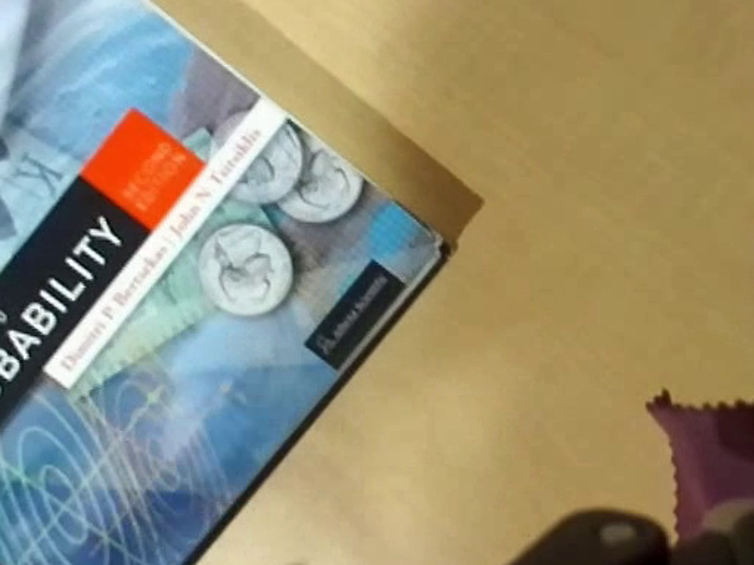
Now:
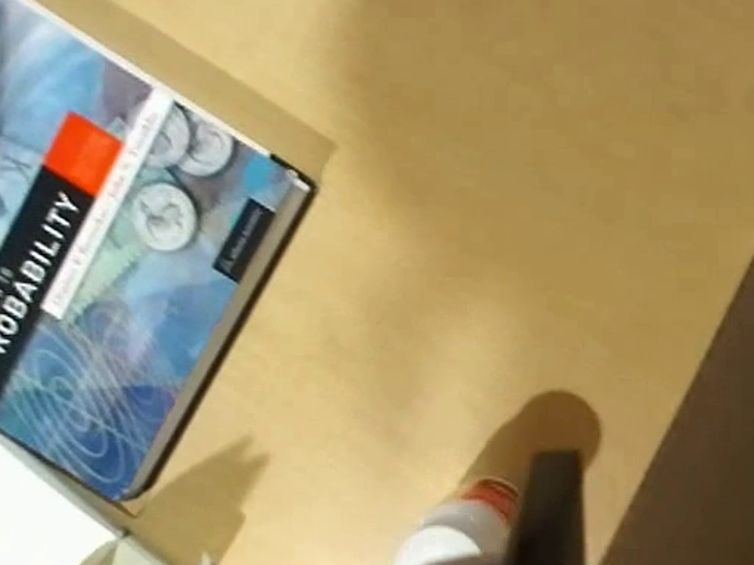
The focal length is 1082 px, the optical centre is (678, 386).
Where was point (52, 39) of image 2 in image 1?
[124, 8]
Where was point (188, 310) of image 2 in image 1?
[259, 398]
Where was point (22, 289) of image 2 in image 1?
[19, 342]
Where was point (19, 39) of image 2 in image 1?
[75, 1]
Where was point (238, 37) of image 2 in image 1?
[371, 45]
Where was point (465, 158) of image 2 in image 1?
[649, 243]
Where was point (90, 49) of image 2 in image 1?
[173, 30]
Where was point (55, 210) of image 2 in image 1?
[87, 240]
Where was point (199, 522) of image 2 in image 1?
out of view
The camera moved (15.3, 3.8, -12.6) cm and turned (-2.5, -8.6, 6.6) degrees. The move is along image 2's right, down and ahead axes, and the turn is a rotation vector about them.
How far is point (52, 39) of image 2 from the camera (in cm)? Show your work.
In image 1: (124, 8)
Lens distortion: small
With the camera's turn undone = (124, 8) rotated by (2.5, 8.6, -6.6) degrees = (270, 35)
Shift in x = 270 - 52 = 218 px
Pixels from centre = 270 - 678 = -408 px
Depth = (focal length × move right - pixels from centre × move ahead) / shift = (1082 × 15.3 - (-408) × (-12.6)) / 218 = (16554.6 - 5140.8) / 218 = 11413.8 / 218 = 52.4 cm
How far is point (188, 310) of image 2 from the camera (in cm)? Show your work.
In image 1: (259, 398)
Lens distortion: small
With the camera's turn undone = (259, 398) rotated by (2.5, 8.6, -6.6) degrees = (438, 388)
Shift in x = 438 - 188 = 250 px
Pixels from centre = 438 - 678 = -240 px
Depth = (focal length × move right - pixels from centre × move ahead) / shift = (1082 × 15.3 - (-240) × (-12.6)) / 250 = (16554.6 - 3024) / 250 = 13530.6 / 250 = 54.1 cm
